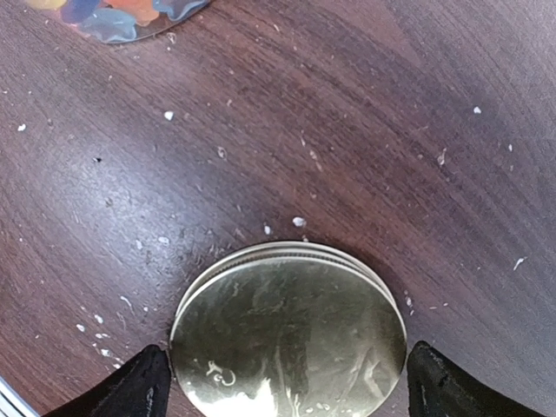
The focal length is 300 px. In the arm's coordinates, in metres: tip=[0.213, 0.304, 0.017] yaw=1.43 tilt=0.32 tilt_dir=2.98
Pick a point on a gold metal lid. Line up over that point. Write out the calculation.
Gold metal lid: at (290, 329)
Where the gripper would land: (287, 364)
Error right in the picture ~ 0.001 m
Error up in the picture ~ 0.019 m
Picture right, in the arm's axes = (cos(yaw), sin(yaw)) = (cos(1.43), sin(1.43)) = (0.140, 0.990)
Picture up, in the arm's axes = (-sin(yaw), cos(yaw)) = (-0.990, 0.140)
Move = error right * picture right + error up * picture up = 0.001 * (0.140, 0.990) + 0.019 * (-0.990, 0.140) = (-0.019, 0.004) m
Target = tip + move = (0.213, 0.304) + (-0.019, 0.004) = (0.194, 0.308) m
Length of the move = sqrt((-0.019)**2 + 0.004**2) = 0.019 m
Already lined up (within 0.02 m)? 0.019 < 0.02, so yes
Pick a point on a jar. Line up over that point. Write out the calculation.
Jar: at (109, 21)
Where the gripper would land: (287, 364)
Error right in the picture ~ -0.053 m
Error up in the picture ~ 0.115 m
Picture right, in the arm's axes = (cos(yaw), sin(yaw)) = (cos(1.43), sin(1.43)) = (0.140, 0.990)
Picture up, in the arm's axes = (-sin(yaw), cos(yaw)) = (-0.990, 0.140)
Move = error right * picture right + error up * picture up = -0.053 * (0.140, 0.990) + 0.115 * (-0.990, 0.140) = (-0.121, -0.036) m
Target = tip + move = (0.213, 0.304) + (-0.121, -0.036) = (0.092, 0.268) m
Length of the move = sqrt((-0.121)**2 + (-0.036)**2) = 0.126 m
Already lined up (within 0.02 m)? 0.126 >= 0.02, so no
